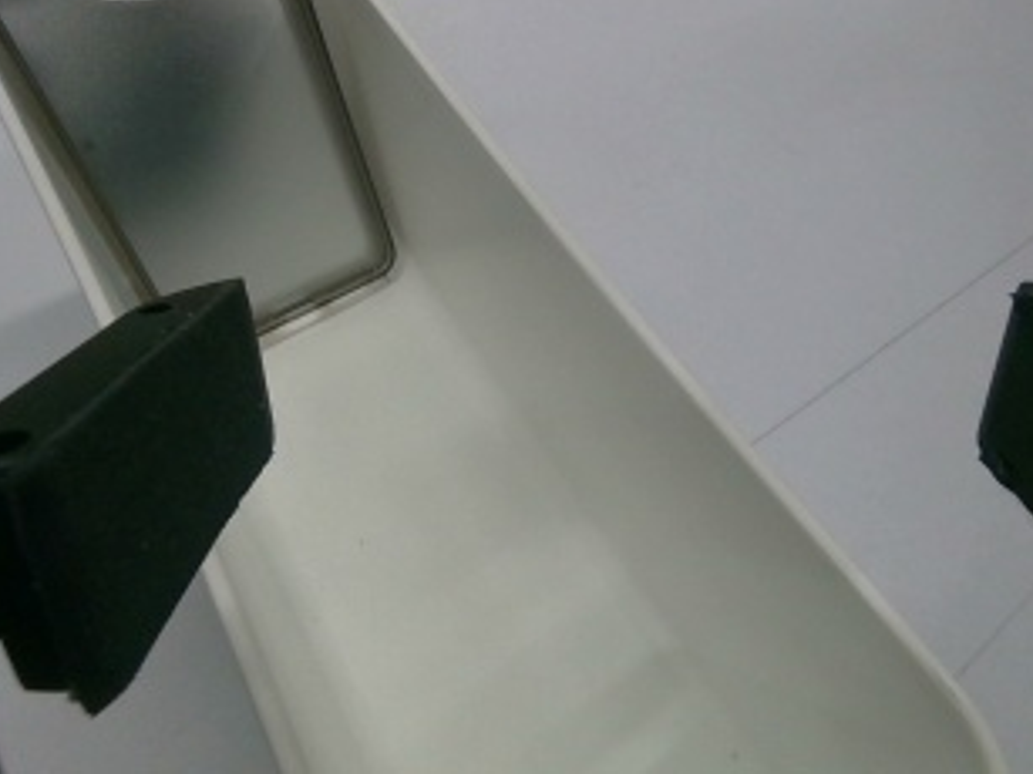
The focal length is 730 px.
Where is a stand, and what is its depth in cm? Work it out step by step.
Pixel: (200, 119)
Edges: (79, 164), (320, 52)
Apparent span = sqrt((320 - 79)**2 + (164 - 52)**2) = 266 px
Actual span ~ 7.6 cm
Distance from the camera = focal length * actual span / apparent span = 730 * 7.6 / 266 = 20.9 cm
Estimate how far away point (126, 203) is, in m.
0.209
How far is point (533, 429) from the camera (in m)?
0.236
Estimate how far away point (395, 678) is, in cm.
19.7
